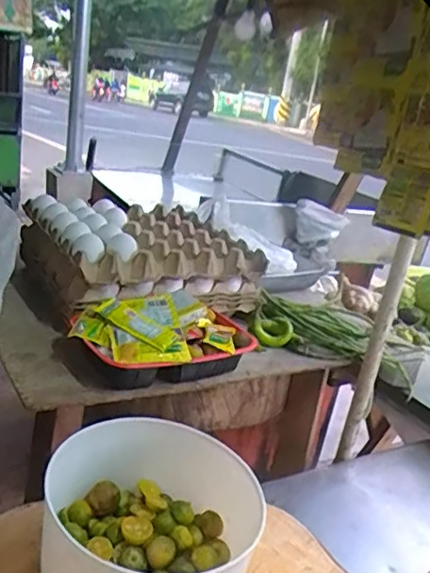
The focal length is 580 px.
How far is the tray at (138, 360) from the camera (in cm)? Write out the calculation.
Edges: (91, 363), (251, 335)
Actual span ≈ 19.7 cm
Span in pixels = √((251 − 91)² + (363 − 335)²) = 162 px
Distance from the camera = focal length × actual span ÷ span in pixels = 580 × 19.7 ÷ 162 = 70.5 cm
